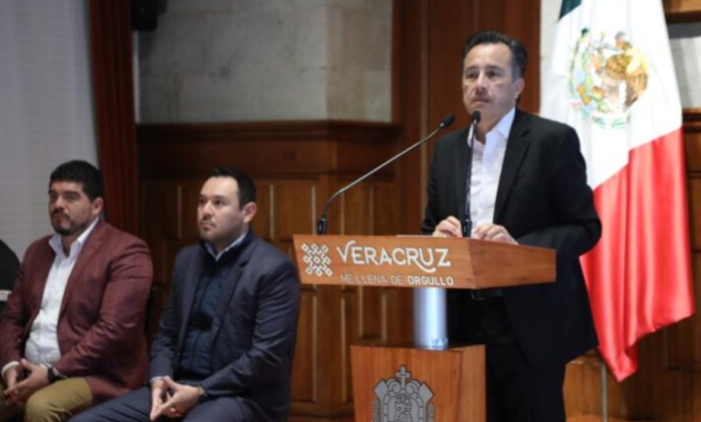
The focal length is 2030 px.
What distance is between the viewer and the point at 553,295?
532 centimetres

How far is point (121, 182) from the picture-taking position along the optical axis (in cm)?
1012

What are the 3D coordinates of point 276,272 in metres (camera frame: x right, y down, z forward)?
(-0.25, 0.21, 6.85)

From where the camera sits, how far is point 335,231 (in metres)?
9.67

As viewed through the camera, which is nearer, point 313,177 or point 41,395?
point 41,395

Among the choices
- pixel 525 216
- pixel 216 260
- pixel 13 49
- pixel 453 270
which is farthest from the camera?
pixel 13 49

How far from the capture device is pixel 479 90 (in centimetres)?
531

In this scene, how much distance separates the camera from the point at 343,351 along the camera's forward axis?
9736mm

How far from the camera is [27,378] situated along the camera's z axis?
7328 mm

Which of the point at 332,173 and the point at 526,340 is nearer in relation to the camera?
the point at 526,340

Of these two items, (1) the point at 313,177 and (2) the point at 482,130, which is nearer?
(2) the point at 482,130

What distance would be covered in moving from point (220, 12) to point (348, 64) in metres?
0.78

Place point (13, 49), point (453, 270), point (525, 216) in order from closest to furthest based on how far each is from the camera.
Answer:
point (453, 270), point (525, 216), point (13, 49)

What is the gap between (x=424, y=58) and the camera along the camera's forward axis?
10.1 meters

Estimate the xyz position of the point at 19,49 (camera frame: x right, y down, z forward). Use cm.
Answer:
(-154, -75, 941)

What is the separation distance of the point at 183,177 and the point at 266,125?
77cm

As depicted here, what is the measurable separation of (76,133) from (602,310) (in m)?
3.03

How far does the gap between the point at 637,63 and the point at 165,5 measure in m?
3.21

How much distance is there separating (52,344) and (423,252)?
10.5 feet

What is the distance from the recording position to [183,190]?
1037 cm

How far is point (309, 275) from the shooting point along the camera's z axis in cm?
490

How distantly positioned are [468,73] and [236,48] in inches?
190

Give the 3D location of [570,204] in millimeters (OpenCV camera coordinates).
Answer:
(585, -19, 5376)
